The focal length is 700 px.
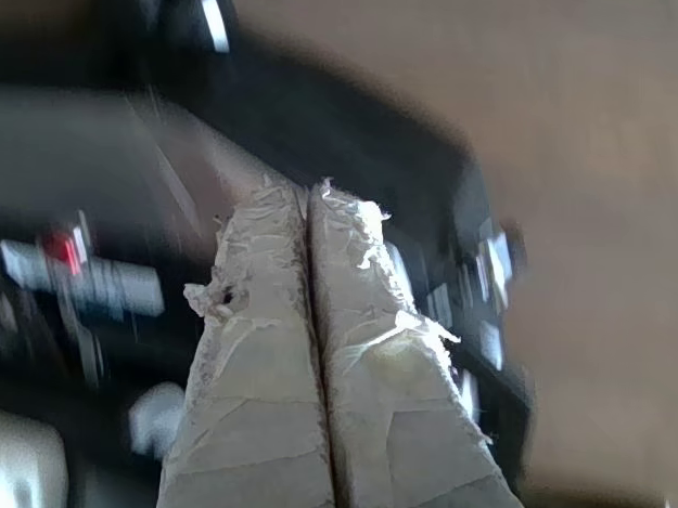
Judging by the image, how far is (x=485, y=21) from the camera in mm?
528

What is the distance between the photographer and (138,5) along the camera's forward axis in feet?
1.553

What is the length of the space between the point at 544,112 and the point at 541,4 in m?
0.086

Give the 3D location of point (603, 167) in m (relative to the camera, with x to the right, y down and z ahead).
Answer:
(0.203, -0.068, 0.583)

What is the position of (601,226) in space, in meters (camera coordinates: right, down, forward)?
(0.215, -0.023, 0.623)

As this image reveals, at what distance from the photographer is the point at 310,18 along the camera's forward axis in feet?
1.860

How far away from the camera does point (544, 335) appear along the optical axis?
73.3cm

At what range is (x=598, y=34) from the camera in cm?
51.4

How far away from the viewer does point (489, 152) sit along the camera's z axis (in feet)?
1.977

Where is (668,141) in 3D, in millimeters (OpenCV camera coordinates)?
(239, -83, 554)

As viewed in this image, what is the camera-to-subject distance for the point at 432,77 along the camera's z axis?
0.571 meters

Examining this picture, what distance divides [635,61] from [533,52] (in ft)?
0.220

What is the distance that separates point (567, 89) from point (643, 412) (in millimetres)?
386

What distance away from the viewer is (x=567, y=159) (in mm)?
587

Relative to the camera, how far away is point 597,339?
71.3cm
